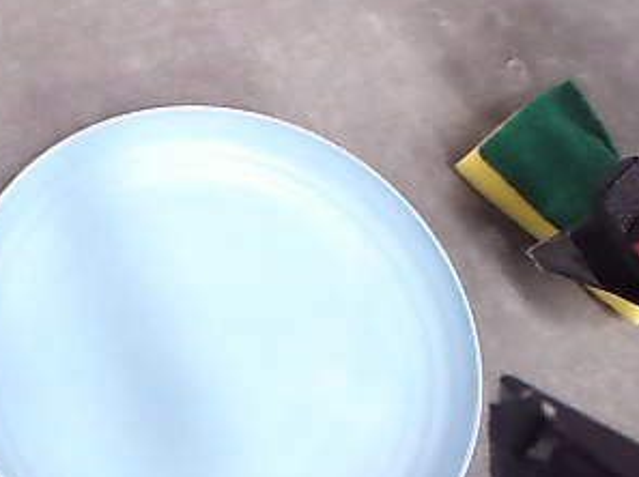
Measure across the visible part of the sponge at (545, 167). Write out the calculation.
True size ≈ 6.1 cm
Edges: (500, 209), (599, 120)
Size in the image = √((599 − 500)² + (209 − 120)²) = 133 px
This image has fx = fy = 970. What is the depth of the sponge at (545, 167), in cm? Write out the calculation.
Distance from the camera = focal length × true size / size in the image = 970 × 6.1 / 133 = 44.5 cm
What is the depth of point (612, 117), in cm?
50.2
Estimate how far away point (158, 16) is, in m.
0.475
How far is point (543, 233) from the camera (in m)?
0.440
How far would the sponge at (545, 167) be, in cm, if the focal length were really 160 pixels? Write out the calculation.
Distance from the camera = focal length × true size / size in the image = 160 × 6.1 / 133 = 7.3 cm
